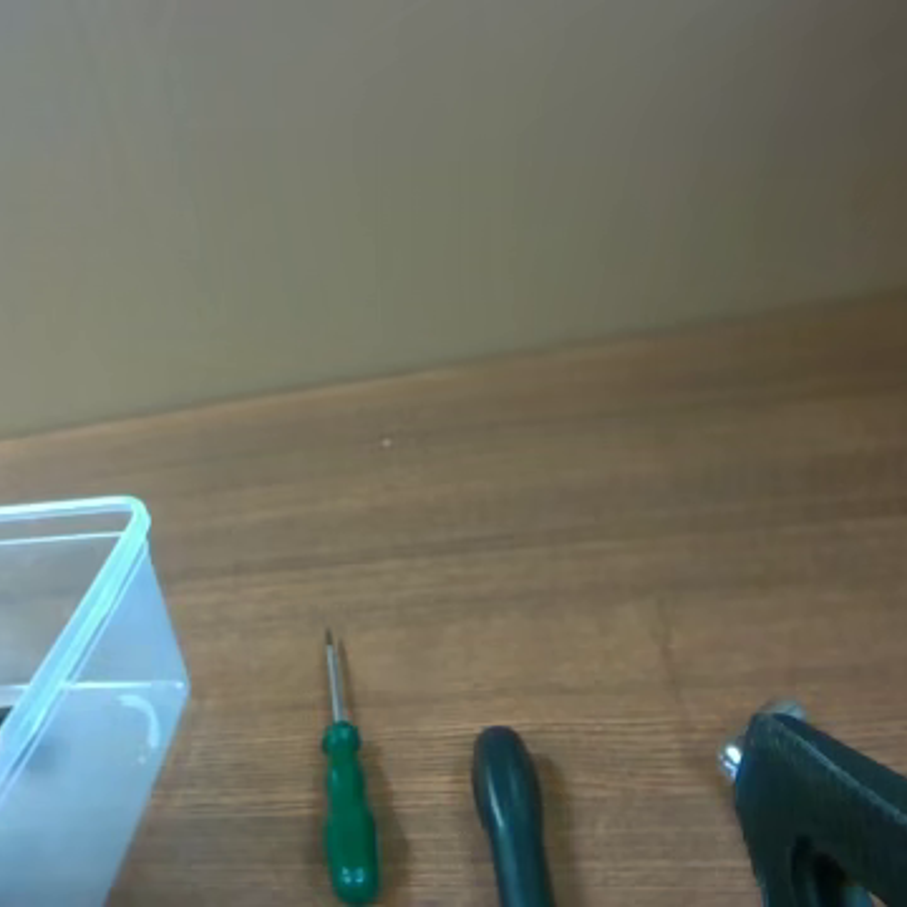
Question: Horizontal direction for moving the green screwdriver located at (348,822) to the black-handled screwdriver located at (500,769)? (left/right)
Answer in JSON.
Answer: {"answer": "right"}

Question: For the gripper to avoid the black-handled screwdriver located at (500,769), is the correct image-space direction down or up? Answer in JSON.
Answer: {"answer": "up"}

